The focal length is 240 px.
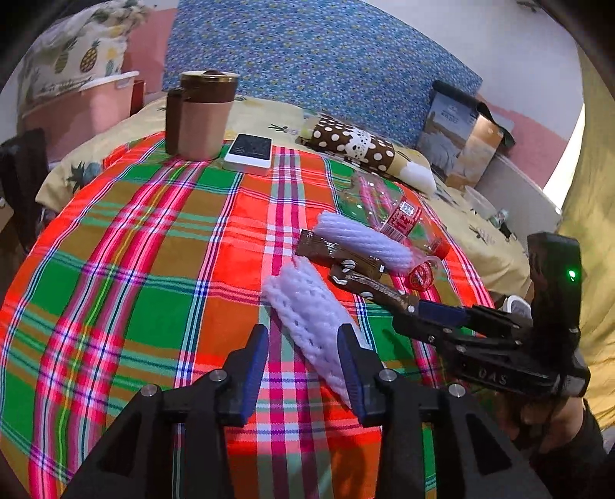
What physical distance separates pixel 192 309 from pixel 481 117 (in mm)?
1391

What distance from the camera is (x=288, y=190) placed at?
0.293 m

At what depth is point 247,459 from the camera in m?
0.098

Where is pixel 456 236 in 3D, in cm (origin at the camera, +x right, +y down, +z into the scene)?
(47.4, -10.5, 63.3)

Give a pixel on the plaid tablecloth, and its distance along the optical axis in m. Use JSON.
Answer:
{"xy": [115, 276], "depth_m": 0.142}

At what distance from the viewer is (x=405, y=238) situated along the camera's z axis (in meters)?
0.270

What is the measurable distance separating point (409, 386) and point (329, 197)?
27.7 centimetres

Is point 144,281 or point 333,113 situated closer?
point 144,281

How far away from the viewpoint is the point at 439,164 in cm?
112.1

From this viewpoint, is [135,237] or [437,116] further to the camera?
[437,116]

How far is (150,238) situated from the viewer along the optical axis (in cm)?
17.6

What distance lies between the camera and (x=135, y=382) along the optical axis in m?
0.103

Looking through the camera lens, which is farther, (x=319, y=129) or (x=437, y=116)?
(x=437, y=116)

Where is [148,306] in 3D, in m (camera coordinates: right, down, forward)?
(-0.111, 0.026, 0.140)

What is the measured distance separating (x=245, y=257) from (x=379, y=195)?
263 millimetres

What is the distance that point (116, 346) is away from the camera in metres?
0.112

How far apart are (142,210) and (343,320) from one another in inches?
8.53

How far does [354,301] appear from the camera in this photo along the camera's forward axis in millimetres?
207
